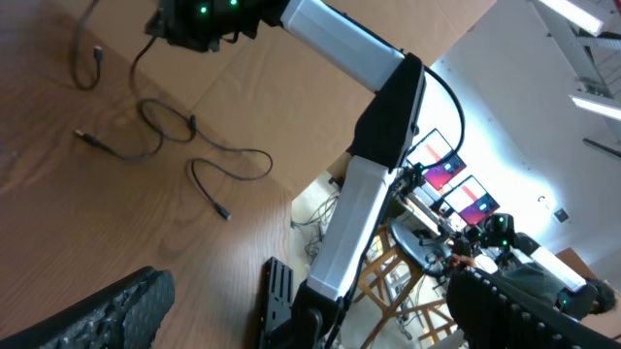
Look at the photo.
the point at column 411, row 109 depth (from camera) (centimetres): 37
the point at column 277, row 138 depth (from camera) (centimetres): 93
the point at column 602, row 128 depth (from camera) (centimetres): 398
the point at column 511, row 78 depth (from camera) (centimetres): 377
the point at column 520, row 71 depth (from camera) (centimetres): 374
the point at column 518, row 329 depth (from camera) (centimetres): 7
